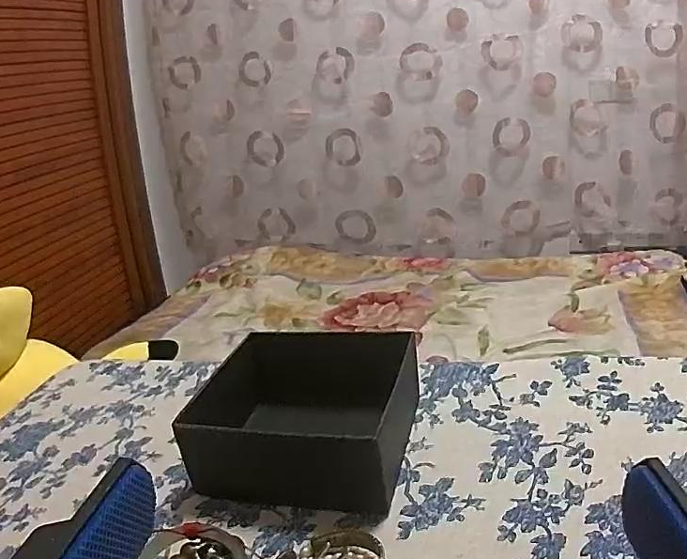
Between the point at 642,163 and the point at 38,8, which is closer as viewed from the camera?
the point at 38,8

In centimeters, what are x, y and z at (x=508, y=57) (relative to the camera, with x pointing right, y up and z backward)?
(60.3, 83.7, -199.7)

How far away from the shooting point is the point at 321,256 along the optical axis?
168.9cm

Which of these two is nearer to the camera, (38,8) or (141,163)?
(38,8)

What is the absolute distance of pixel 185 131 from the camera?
7.735ft

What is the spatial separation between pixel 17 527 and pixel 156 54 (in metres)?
2.323

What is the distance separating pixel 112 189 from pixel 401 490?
1307 mm

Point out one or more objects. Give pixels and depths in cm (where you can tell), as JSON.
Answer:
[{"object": "blue-flowered tablecloth", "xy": [580, 518], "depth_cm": 28.1}, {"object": "black box", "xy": [303, 424]}]

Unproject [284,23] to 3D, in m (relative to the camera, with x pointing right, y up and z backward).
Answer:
(-0.244, 1.009, -2.130)

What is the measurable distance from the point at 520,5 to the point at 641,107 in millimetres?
597

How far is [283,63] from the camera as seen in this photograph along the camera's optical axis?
7.155ft

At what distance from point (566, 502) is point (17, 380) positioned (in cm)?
72.2

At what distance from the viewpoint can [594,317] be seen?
1152 millimetres

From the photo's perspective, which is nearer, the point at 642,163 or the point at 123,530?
the point at 123,530

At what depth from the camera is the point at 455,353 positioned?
109.0 cm

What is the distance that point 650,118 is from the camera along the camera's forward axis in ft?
6.276

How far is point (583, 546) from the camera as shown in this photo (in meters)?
0.261

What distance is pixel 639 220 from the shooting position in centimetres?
204.6
